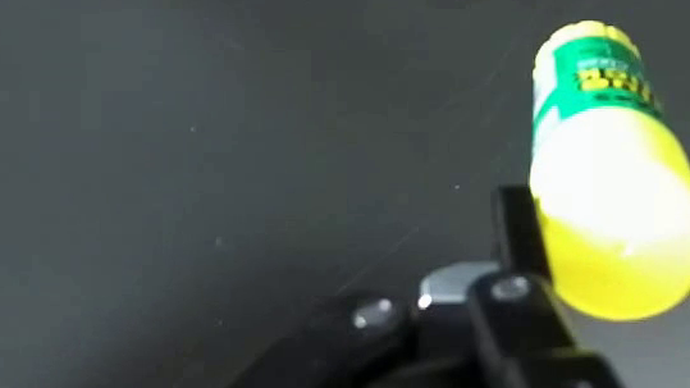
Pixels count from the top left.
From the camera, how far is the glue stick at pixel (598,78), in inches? approx. 7.2 inches
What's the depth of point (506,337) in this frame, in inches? approx. 4.5 inches
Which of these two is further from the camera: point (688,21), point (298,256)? point (298,256)
